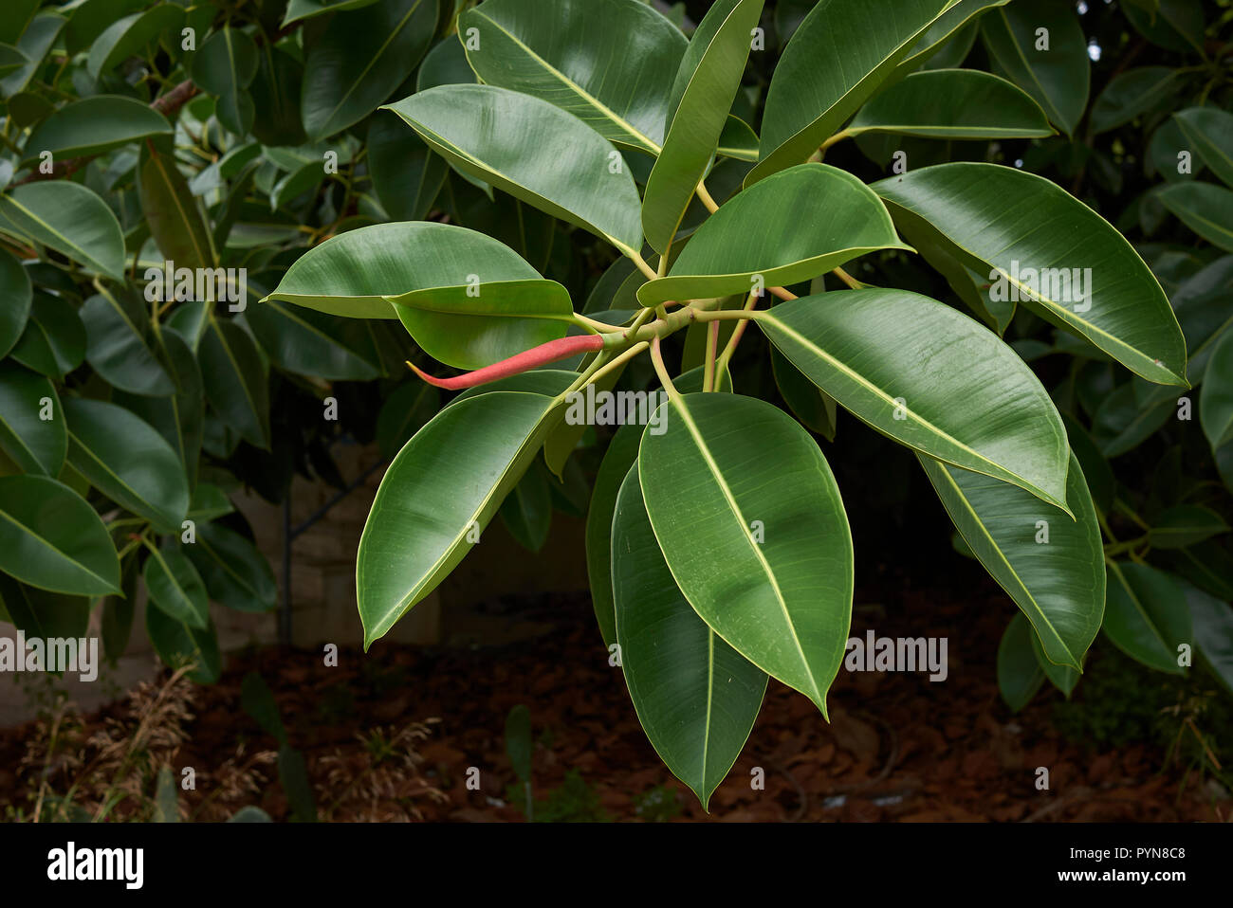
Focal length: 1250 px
(1) Checking: how far is the drooping leaf near (677, 658) from the red leaf sheath near (518, 361)? Report lengths in millimeters.
Solution: around 240 millimeters
(2) From where this photo was taken, how far away is the drooping leaf near (677, 658)? Report lengths in millimeters.
Solution: around 803 millimeters
(3) Depth to the red leaf sheath, please. Report lengths in millimeters.
Solution: around 676 millimeters
